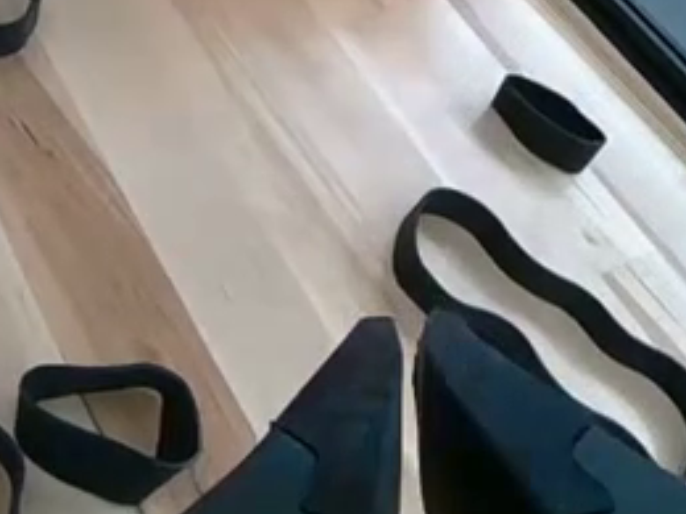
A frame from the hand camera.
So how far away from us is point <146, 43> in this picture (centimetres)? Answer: I'd say 35.0 centimetres.
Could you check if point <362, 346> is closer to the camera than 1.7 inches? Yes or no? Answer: no
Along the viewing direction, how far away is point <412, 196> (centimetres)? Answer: It's about 35.6 centimetres away.
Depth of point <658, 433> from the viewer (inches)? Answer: 12.9 inches.
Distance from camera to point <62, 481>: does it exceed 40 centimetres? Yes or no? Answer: no
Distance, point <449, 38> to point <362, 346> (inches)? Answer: Looks like 14.4 inches.
